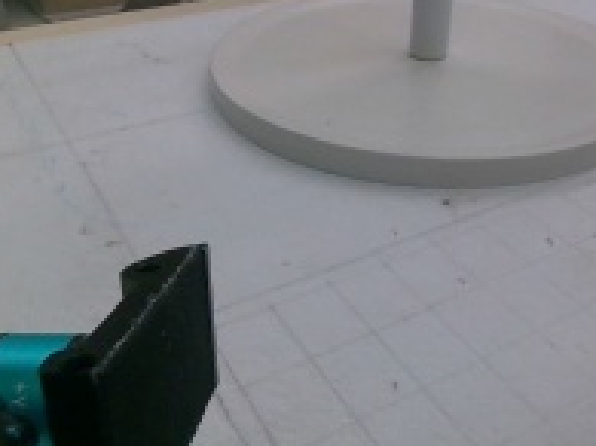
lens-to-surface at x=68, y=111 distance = 30.8 cm
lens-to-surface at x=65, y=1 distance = 255.1 cm
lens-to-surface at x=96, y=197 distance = 24.8 cm
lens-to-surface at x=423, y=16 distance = 30.6 cm
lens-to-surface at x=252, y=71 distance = 31.2 cm
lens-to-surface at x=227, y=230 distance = 22.7 cm
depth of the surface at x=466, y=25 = 35.7 cm
